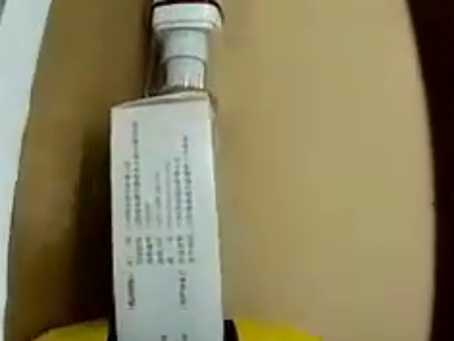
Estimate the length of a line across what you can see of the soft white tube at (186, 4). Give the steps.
Physical size ≈ 2.7 cm
Opposite edges: (152, 4), (220, 4)
Apparent size = 220 - 152 = 68 px
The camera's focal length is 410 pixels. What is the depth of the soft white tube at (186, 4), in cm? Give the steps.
Distance = focal length × physical size / apparent size = 410 × 2.7 / 68 = 16.3 cm
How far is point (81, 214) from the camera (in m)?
0.113
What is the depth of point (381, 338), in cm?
13.0
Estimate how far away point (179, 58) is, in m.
0.155
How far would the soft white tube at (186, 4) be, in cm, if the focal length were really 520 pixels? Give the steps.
Distance = focal length × physical size / apparent size = 520 × 2.7 / 68 = 20.6 cm
